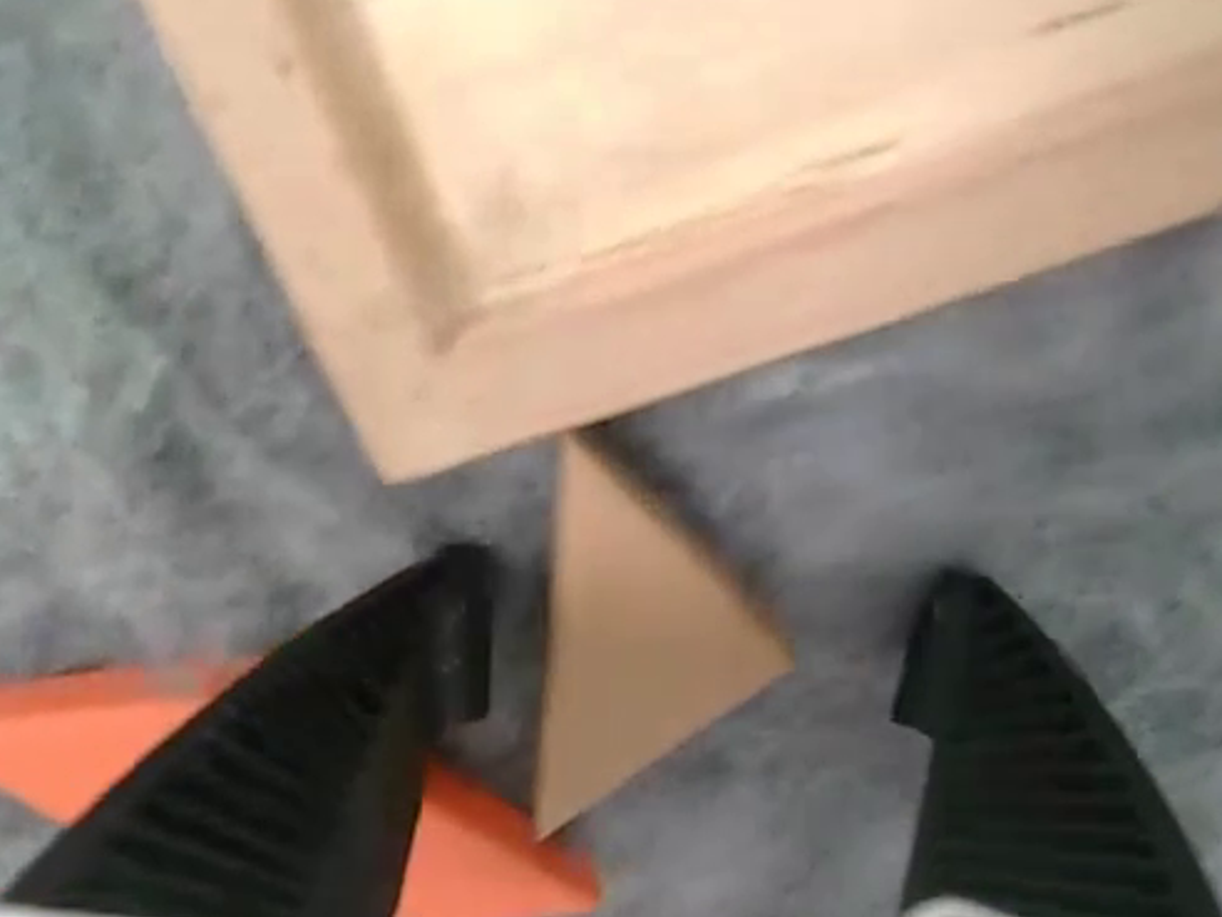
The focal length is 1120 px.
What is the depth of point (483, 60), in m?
0.093
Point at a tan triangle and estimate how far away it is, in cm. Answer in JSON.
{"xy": [659, 647], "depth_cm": 11.2}
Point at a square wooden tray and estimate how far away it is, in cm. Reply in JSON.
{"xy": [599, 108], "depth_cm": 9.5}
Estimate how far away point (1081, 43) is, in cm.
9.3
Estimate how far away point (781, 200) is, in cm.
9.7
